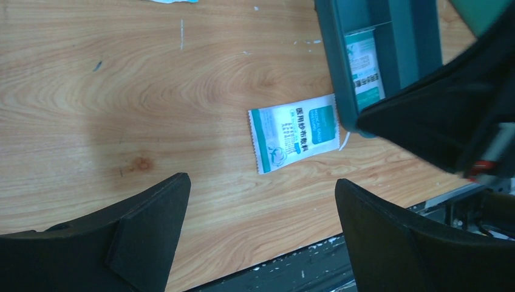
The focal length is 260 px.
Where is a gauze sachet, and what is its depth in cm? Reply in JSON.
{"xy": [294, 128], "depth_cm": 25.6}
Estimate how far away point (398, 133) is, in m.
0.197
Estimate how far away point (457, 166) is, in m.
0.170
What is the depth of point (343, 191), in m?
0.131
